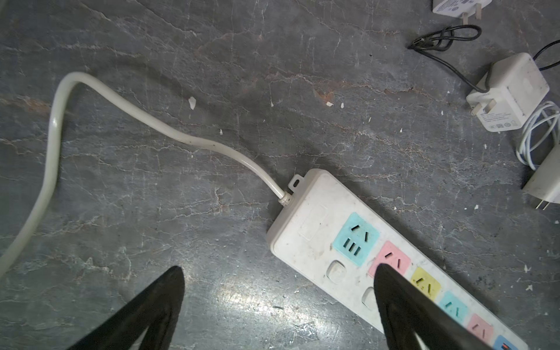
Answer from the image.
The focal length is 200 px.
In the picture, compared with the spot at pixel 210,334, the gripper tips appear higher.
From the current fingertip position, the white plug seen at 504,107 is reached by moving 24 cm right, 5 cm up and 15 cm forward.
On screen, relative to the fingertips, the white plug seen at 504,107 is higher.
